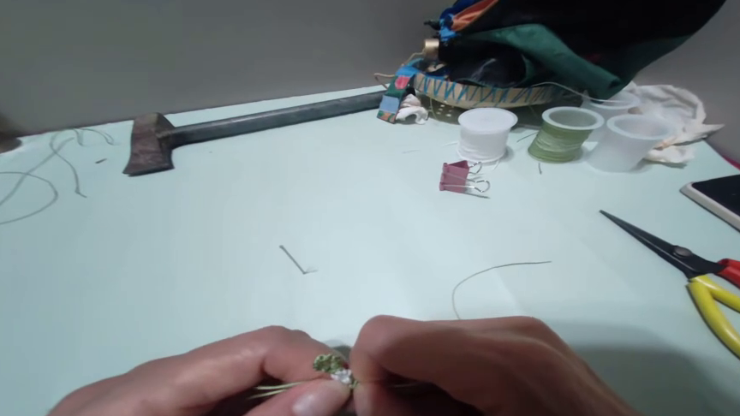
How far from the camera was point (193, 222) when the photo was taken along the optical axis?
0.799 ft

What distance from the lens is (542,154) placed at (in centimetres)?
24.2

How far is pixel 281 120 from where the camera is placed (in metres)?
0.353

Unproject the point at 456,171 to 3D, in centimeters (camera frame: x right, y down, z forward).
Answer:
(6.9, -3.7, 21.2)

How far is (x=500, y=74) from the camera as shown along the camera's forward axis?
257 millimetres

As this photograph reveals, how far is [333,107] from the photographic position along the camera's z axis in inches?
14.07

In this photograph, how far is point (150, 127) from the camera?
13.73 inches

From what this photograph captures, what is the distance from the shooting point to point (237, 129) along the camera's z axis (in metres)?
0.349

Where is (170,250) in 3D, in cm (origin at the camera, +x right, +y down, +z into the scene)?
(-14.7, 4.5, 22.2)

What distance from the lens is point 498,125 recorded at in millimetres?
231

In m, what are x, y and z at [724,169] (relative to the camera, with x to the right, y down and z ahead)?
(0.314, -0.047, 0.207)

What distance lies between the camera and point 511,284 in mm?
151

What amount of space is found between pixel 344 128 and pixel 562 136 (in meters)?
0.224

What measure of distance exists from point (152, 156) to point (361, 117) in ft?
0.727
